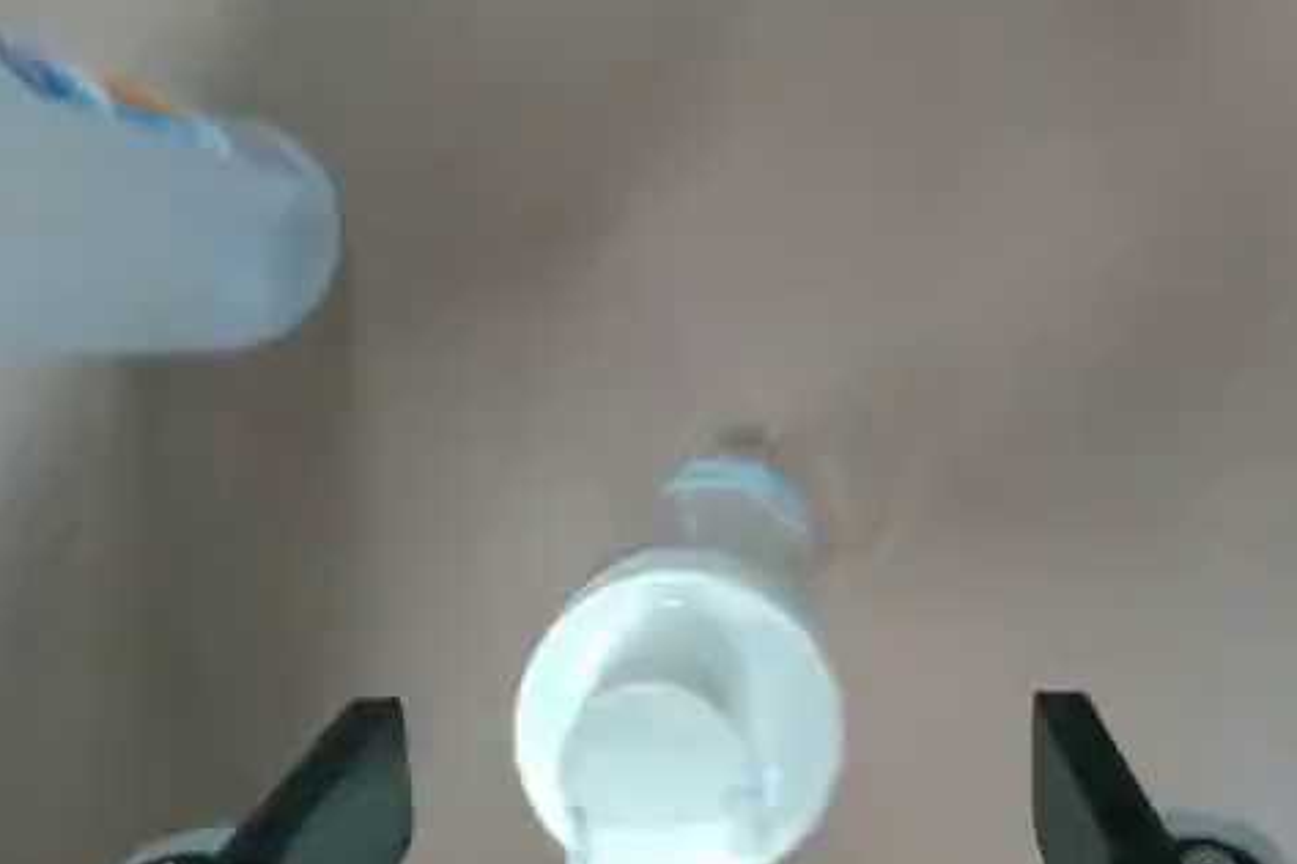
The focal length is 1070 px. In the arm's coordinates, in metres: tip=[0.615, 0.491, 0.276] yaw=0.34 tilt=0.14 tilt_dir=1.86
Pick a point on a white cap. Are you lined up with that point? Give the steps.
White cap: pixel (678, 700)
Spot straight below the gripper: (747, 594)
Gap right in the image ≈ -0.012 m
Gap up in the image ≈ -0.016 m
Image right, in the arm's axes = (cos(yaw), sin(yaw)) = (cos(0.34), sin(0.34)) = (0.943, 0.333)
Image up, in the arm's axes = (-sin(yaw), cos(yaw)) = (-0.333, 0.943)
Move = gap right * image right + gap up * image up = -0.012 * (0.943, 0.333) + (-0.016) * (-0.333, 0.943) = (-0.006, -0.019) m
Target = tip + move = (0.615, 0.491) + (-0.006, -0.019) = (0.609, 0.472) m
Distance to move = sqrt((-0.006)^2 + (-0.019)^2) = 0.01992 m
Lined up (within 0.02 m)? 0.01992 < 0.02, so yes
